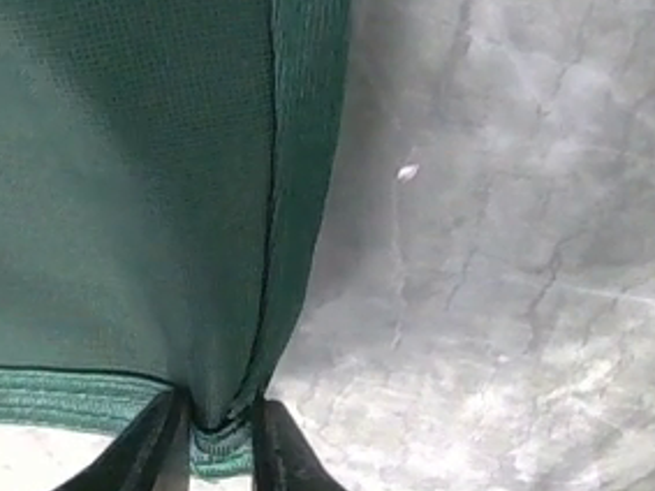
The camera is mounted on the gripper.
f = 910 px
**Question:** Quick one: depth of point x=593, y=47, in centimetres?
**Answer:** roughly 10 centimetres

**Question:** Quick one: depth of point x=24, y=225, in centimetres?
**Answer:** roughly 13 centimetres

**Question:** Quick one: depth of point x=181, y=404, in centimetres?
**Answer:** roughly 16 centimetres

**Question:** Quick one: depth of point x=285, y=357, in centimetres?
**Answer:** roughly 15 centimetres

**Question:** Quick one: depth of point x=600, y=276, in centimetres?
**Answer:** roughly 14 centimetres

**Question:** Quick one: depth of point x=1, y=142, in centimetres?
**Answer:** roughly 11 centimetres

